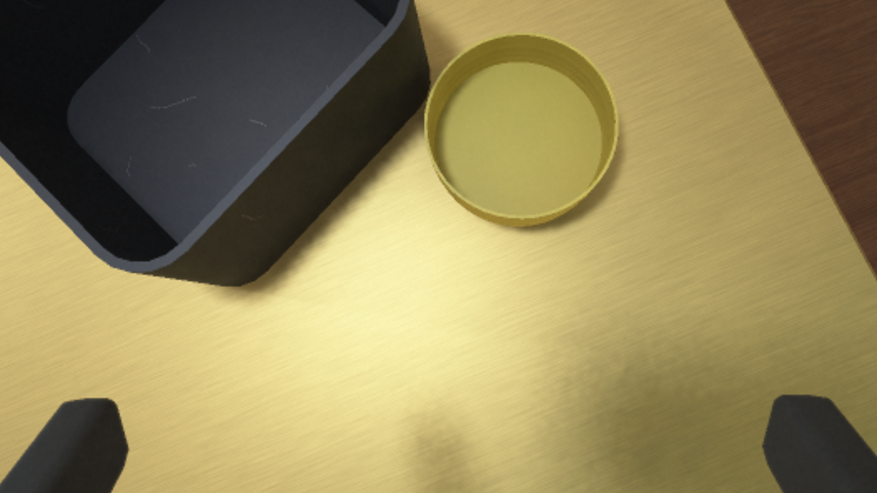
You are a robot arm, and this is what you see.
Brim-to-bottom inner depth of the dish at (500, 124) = 23 mm
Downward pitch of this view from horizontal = 82 degrees
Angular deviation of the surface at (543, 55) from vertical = 3 degrees
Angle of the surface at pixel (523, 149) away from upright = 90 degrees
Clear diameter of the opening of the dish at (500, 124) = 64 mm
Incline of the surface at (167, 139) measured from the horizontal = 0 degrees
